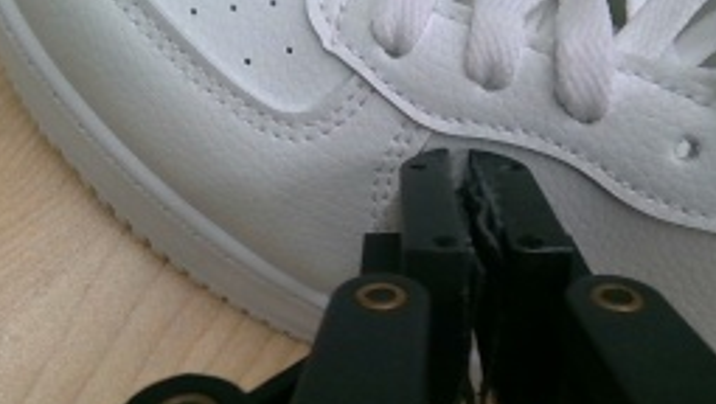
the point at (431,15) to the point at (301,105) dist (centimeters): 2.9
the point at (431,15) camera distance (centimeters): 11.0
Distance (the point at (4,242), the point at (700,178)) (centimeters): 13.6
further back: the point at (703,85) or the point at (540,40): point at (540,40)
